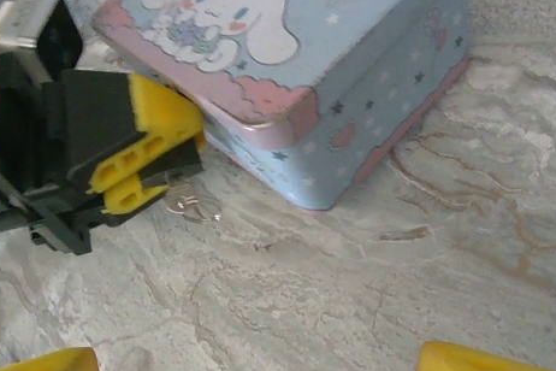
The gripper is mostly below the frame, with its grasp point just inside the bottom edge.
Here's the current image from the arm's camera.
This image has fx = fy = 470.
Q: Based on the wrist camera image, which vertical direction must the end effector shift to point directly at the light-blue tin at (308, 22)?
[A] down
[B] up
=> [B]
Q: lateral offset of the light-blue tin at (308, 22) from the end effector's fingertips.
[A] right by 0.023 metres
[B] left by 0.023 metres
=> [A]
In the approach direction, what's the distance between the fingertips and the light-blue tin at (308, 22)?
[A] 0.285 metres
[B] 0.033 metres
[C] 0.068 metres
[D] 0.140 metres
=> [D]
